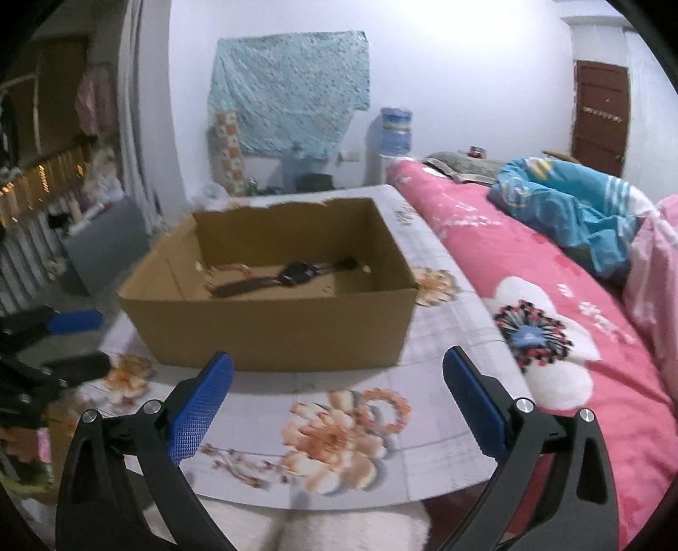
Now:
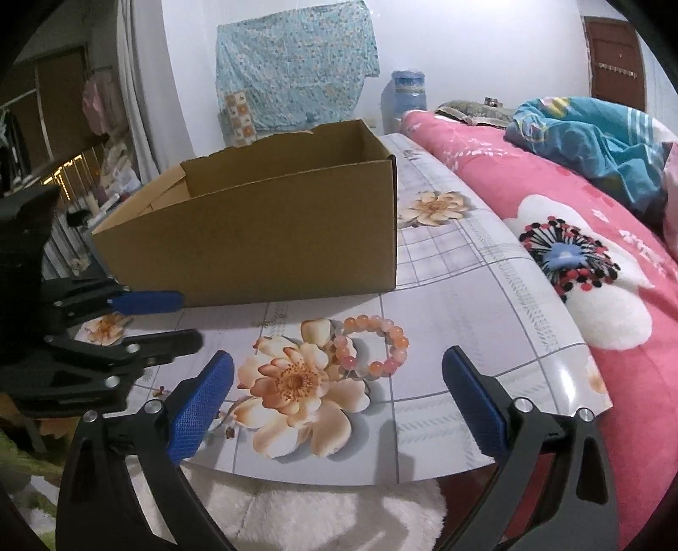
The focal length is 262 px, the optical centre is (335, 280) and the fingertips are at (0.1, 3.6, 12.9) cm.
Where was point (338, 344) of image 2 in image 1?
[361, 411]
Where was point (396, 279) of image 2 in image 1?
[399, 358]
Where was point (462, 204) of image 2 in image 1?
[451, 285]
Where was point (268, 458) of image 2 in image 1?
[318, 494]
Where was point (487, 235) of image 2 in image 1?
[469, 319]
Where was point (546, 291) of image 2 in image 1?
[511, 369]
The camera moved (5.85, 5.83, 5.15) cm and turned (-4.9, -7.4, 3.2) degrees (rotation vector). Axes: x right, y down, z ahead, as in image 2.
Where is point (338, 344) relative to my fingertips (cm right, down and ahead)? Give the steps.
In image 1: (361, 411)
Lens distortion: small
With the camera's turn undone = (361, 411) rotated by (4.9, 7.4, -3.2) degrees = (401, 384)
Parallax in x = 401 − 338 = 63 px
Pixels from centre = 401 − 335 = 66 px
Depth = (focal length × move right − pixels from centre × move ahead) / parallax = (262 × 5.85 − 66 × 5.15) / 63 = (1532.7 − 339.9) / 63 = 1192.8 / 63 = 18.9 cm
Right of the camera = (x − centre x) × depth / focal length = (338 − 335) × 18.9 / 262 = 0.2 cm
Down from the camera = (y − centre y) × depth / focal length = (344 − 280) × 18.9 / 262 = 4.6 cm
Offset = (right, down, depth) − fingertips = (0.2, 4.6, 18.9) − (0.1, 3.6, 12.9) = (0.1, 1.0, 6.0) cm
Between the fingers? no
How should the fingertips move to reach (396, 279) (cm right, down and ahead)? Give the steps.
In image 1: (399, 358)
Lens distortion: too large to triangulate
Depth by eye ≈ 22.6 cm
Right of the camera = (x − centre x) × depth / focal length = (396 − 335) × 22.6 / 262 = 5.3 cm
Down from the camera = (y − centre y) × depth / focal length = (279 − 280) × 22.6 / 262 = -0.1 cm
Offset = (right, down, depth) − fingertips = (5.3, -0.1, 22.6) − (0.1, 3.6, 12.9) = (5.2, -3.7, 9.7) cm
Between the fingers? no
